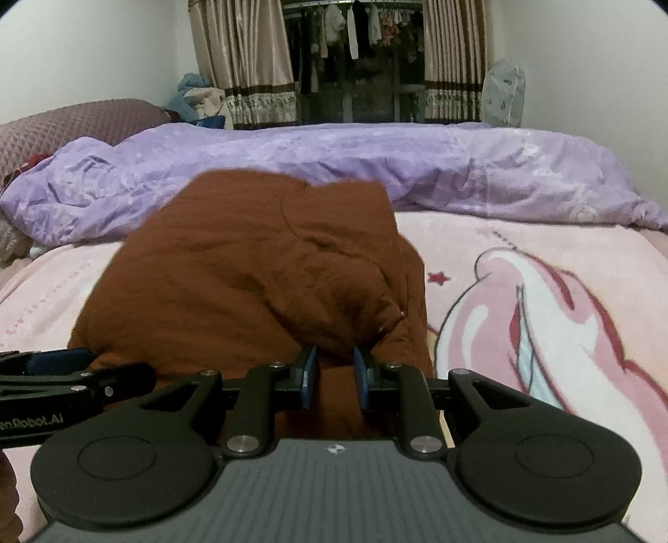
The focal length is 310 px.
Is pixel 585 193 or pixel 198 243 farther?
pixel 585 193

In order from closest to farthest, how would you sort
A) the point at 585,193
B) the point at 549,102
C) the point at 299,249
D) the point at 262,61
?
the point at 299,249 < the point at 585,193 < the point at 549,102 < the point at 262,61

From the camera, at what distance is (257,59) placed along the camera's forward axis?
188.5cm

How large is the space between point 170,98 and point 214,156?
215.2 centimetres

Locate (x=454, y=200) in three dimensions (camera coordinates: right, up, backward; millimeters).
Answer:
(192, 131, -473)

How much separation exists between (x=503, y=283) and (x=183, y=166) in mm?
756

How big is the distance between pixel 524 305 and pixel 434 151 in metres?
0.43

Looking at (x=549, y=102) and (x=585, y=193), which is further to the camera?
(x=549, y=102)

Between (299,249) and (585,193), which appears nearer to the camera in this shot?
(299,249)

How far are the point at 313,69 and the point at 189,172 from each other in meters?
2.78

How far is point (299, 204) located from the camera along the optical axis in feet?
0.86

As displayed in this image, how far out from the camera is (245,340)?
0.486 feet

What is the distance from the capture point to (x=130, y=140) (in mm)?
1135

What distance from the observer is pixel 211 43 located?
1920 millimetres

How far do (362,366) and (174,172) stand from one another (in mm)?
767

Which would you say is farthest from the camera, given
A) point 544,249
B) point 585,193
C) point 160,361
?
point 585,193

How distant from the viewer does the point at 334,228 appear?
0.738 feet

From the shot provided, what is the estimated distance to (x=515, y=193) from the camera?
0.44 m

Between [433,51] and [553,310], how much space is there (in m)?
2.42

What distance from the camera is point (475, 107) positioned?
1.98m

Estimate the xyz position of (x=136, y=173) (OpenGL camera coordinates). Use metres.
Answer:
(-0.542, 0.290, -0.674)

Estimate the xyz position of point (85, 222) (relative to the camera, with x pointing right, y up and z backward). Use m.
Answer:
(-0.561, 0.128, -0.514)

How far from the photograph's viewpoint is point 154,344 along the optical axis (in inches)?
5.66
